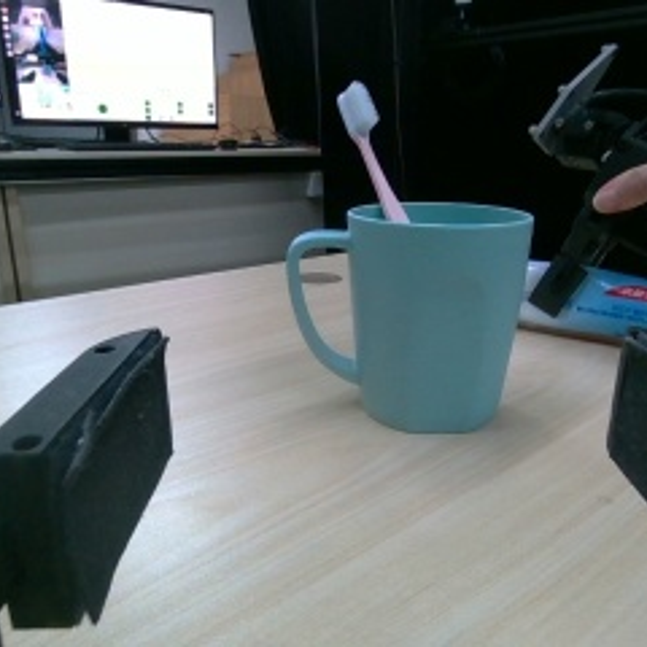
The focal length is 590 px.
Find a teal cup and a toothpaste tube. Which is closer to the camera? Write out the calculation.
Teal cup: at (438, 265), depth ≈ 24.6 cm
Toothpaste tube: at (618, 303), depth ≈ 37.7 cm
Comparison: 24.6 < 37.7
Closer: teal cup
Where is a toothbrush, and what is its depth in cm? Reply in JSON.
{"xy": [357, 106], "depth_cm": 31.2}
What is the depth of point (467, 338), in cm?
26.1
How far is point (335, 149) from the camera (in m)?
1.469
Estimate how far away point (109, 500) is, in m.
0.076
